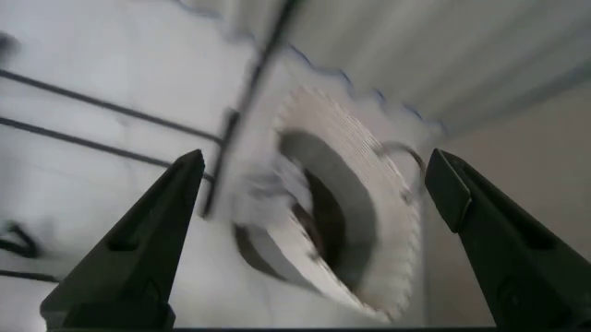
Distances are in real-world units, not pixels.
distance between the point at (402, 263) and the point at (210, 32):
110.7 cm
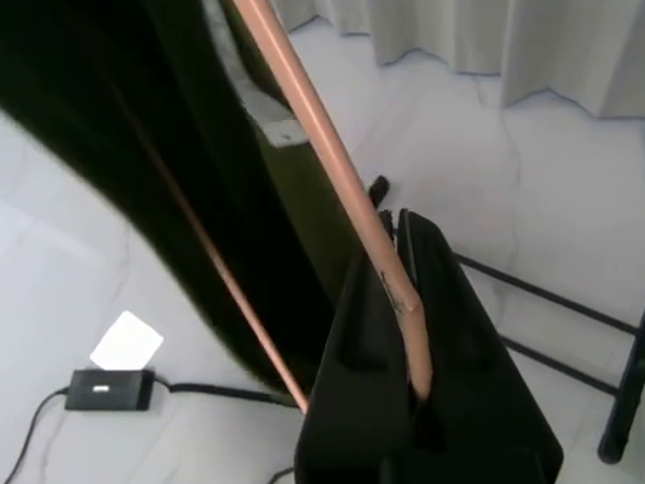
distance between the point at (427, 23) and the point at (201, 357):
110.9 cm
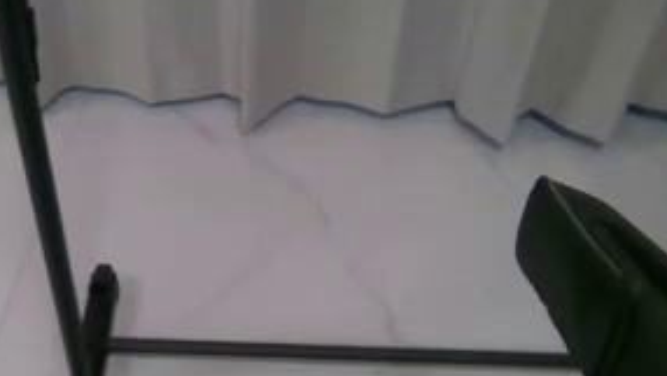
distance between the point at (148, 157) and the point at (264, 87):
23.4 cm
